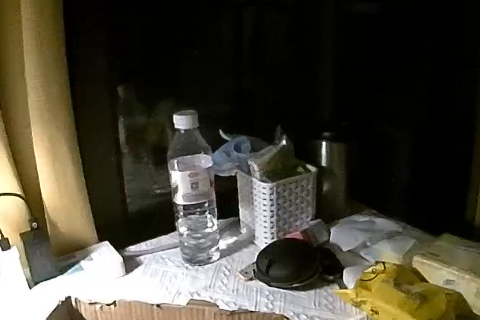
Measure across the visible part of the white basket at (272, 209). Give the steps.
Actual size ≈ 12.1 cm
Opposite edges: (239, 210), (315, 203)
Apparent size = √((315 - 239)² + (210 - 203)²) = 76 px
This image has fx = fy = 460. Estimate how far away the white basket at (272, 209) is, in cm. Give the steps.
Distance = focal length × actual size / apparent size = 460 × 12.1 / 76 = 73.2 cm
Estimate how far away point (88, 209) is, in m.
0.642
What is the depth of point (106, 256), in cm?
64.3
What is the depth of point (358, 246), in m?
0.646
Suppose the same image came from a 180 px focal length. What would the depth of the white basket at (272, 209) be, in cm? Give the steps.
Distance = focal length × actual size / apparent size = 180 × 12.1 / 76 = 28.7 cm
